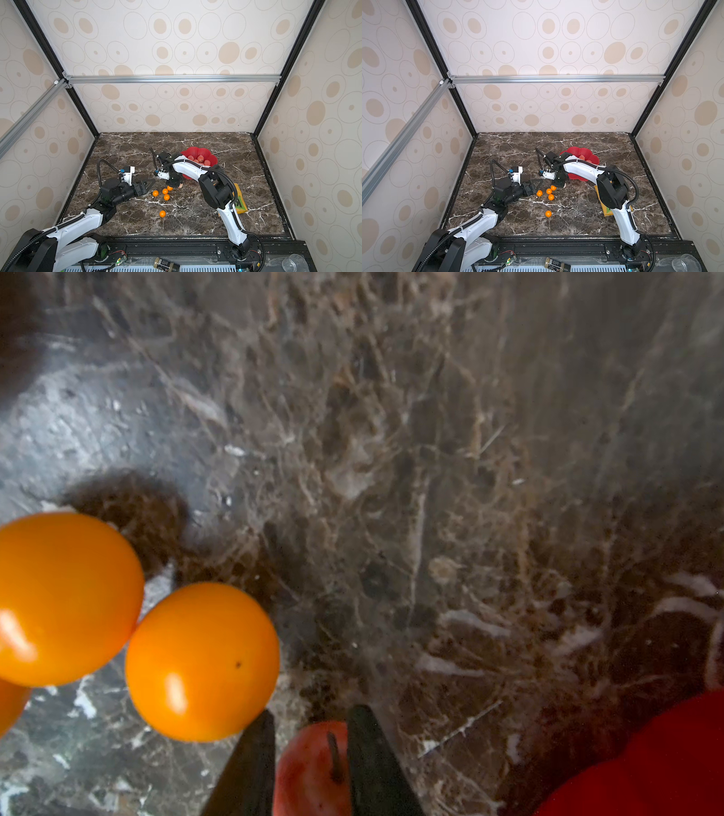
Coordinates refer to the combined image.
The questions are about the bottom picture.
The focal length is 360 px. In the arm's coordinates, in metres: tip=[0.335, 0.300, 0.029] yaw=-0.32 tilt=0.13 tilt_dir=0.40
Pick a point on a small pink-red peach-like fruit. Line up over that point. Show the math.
Small pink-red peach-like fruit: at (306, 781)
Spot straight below the gripper: (306, 679)
Offset right in the picture ≈ -0.003 m
Offset up in the picture ≈ -0.008 m
Picture right, in the arm's axes = (cos(yaw), sin(yaw)) = (cos(-0.32), sin(-0.32)) = (0.949, -0.315)
Picture up, in the arm's axes = (-sin(yaw), cos(yaw)) = (0.315, 0.949)
Move = offset right * picture right + offset up * picture up = -0.003 * (0.949, -0.315) + (-0.008) * (0.315, 0.949) = (-0.005, -0.007) m
New position = tip + move = (0.335, 0.300) + (-0.005, -0.007) = (0.330, 0.293) m
Distance to move = sqrt((-0.005)^2 + (-0.007)^2) = 0.009 m
Lined up before moving (within 0.02 m)? 0.009 < 0.02, so yes
